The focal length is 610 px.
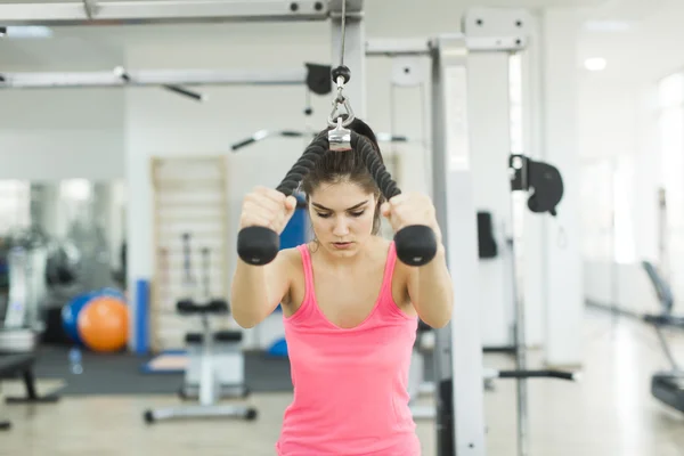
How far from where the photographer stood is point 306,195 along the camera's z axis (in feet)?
3.69

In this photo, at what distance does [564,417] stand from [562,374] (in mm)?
2000

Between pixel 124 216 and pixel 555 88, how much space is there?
5613 millimetres

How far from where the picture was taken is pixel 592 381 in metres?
4.82

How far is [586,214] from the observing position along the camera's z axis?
1005 cm

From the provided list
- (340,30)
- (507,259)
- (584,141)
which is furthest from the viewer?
(584,141)

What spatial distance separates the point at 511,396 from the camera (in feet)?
14.6

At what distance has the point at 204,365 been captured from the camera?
4.20 metres

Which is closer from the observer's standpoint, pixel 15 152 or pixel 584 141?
pixel 15 152

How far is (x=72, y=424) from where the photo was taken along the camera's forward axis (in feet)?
12.8

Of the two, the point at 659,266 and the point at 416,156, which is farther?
the point at 659,266

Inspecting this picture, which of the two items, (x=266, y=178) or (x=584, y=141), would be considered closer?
(x=266, y=178)

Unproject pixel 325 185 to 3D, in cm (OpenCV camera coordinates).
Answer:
(-3, -7, 102)

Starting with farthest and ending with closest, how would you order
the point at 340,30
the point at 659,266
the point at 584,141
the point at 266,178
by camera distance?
the point at 584,141 → the point at 659,266 → the point at 266,178 → the point at 340,30

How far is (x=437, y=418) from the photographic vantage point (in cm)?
208

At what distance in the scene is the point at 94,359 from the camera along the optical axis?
6.12 meters

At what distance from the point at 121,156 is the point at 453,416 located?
724 centimetres

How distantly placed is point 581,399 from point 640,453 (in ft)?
3.48

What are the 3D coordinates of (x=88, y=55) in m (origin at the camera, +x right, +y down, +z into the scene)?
(-2.75, -1.87, 6.60)

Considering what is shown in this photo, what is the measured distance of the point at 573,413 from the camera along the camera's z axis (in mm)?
3947

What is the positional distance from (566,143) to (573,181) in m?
0.36

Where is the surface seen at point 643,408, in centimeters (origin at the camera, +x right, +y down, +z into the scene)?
(200, 120, 404)

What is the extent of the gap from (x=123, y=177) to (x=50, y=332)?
7.23 ft
